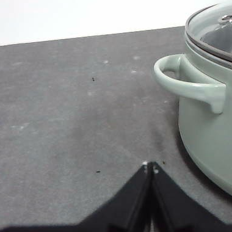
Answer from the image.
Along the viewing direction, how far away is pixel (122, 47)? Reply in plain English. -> Its depth is about 0.653 metres.
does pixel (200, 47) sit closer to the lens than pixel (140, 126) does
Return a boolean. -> True
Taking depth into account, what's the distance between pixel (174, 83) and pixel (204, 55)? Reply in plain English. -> Somewhere around 0.034 metres.
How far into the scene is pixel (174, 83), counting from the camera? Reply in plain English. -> Pixel (174, 83) sits about 0.199 metres away.
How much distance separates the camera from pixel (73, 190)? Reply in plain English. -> 0.286 metres.
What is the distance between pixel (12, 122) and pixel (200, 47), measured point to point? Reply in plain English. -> 0.296 metres or so.
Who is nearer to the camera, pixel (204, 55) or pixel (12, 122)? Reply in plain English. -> Pixel (204, 55) is nearer the lens.
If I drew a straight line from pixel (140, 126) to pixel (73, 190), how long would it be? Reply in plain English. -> About 0.127 metres, straight-line.
